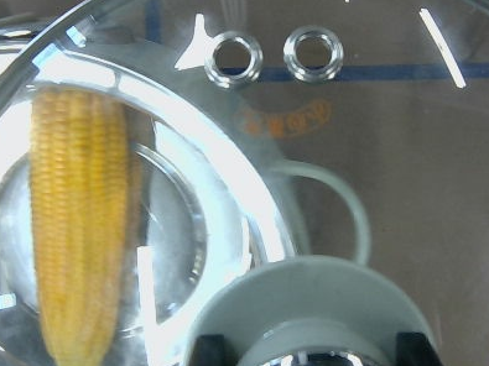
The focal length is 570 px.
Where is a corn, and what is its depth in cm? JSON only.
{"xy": [81, 177], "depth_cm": 22.3}
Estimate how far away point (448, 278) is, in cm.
40.3
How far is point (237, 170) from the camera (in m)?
0.232
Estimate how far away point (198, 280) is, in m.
0.260
